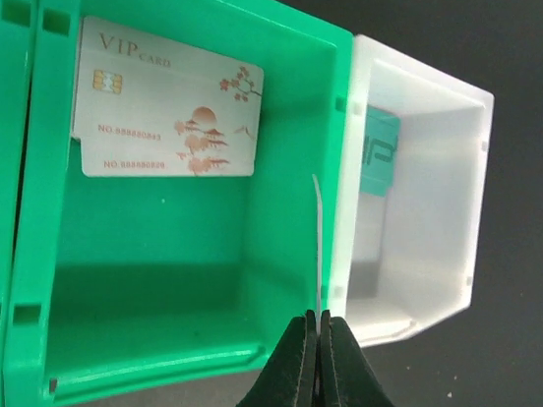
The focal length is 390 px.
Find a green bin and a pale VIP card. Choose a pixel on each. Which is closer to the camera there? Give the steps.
Green bin: at (151, 282), depth ≈ 20.9 cm
Pale VIP card: at (167, 108), depth ≈ 18.9 cm
Compare the depths: 18.9 < 20.9
Closer to the camera: pale VIP card
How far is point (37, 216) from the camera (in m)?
0.116
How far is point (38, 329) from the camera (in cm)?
11.9
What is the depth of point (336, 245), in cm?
18.4
